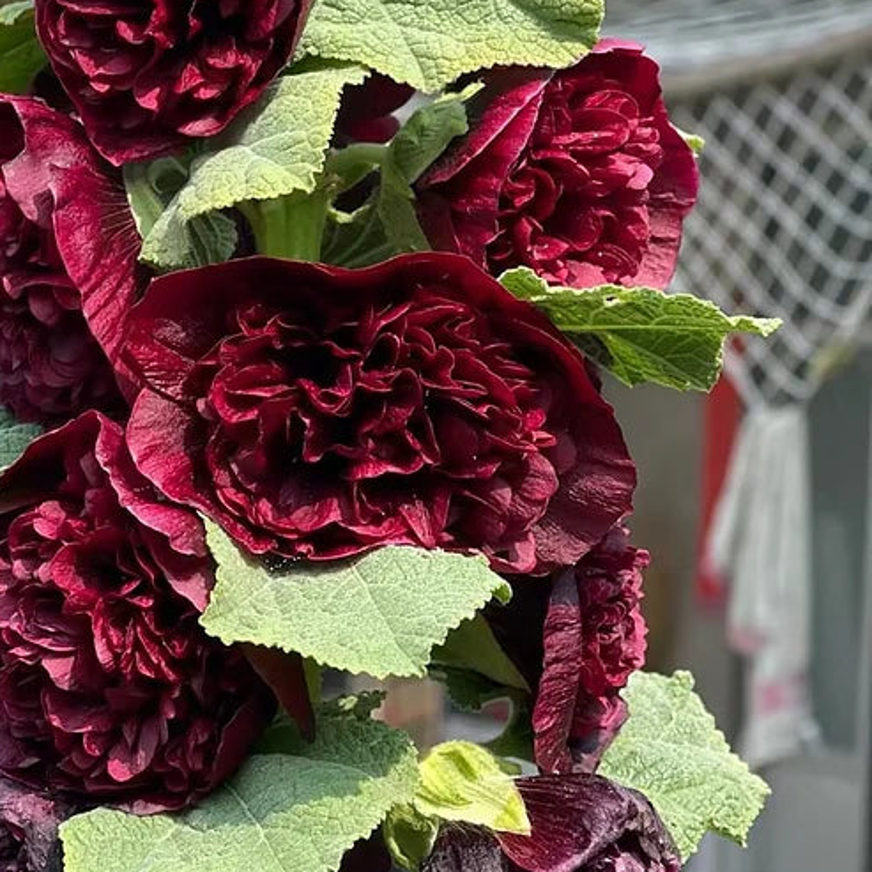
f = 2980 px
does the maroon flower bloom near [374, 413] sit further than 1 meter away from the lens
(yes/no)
no

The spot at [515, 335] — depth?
0.581 meters

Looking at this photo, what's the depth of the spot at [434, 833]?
0.611 meters

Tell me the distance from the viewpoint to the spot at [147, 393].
0.576 meters

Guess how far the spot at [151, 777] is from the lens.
0.577 meters

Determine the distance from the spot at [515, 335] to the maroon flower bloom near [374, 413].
0.033 meters

